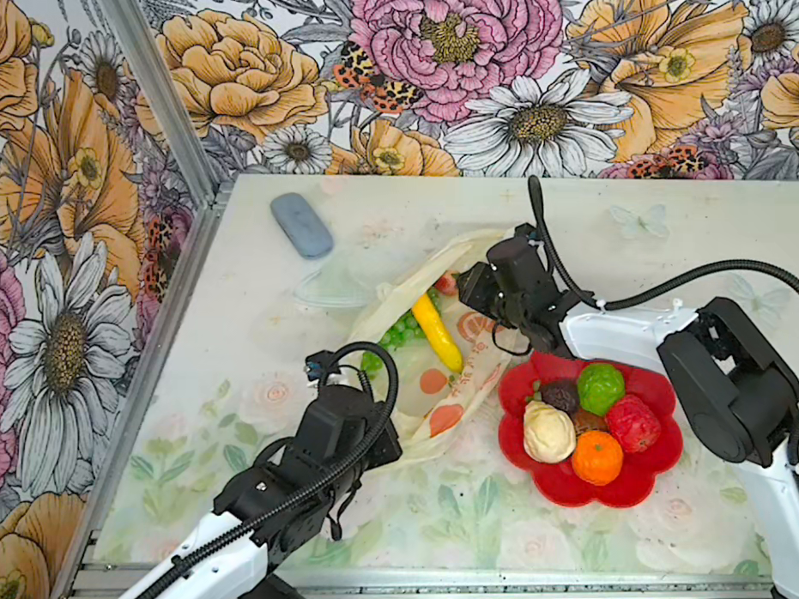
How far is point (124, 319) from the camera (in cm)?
101.3
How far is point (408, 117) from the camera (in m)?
1.16
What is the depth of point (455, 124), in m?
1.18
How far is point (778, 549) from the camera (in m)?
0.65
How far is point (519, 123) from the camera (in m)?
1.18
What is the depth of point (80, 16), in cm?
90.3
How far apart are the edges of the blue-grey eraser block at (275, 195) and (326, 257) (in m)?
0.16
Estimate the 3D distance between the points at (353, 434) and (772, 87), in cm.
90.7
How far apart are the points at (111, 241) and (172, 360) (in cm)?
20.2
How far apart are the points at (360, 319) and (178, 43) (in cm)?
55.8
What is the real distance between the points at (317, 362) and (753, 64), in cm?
84.1
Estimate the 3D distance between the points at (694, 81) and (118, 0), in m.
0.91
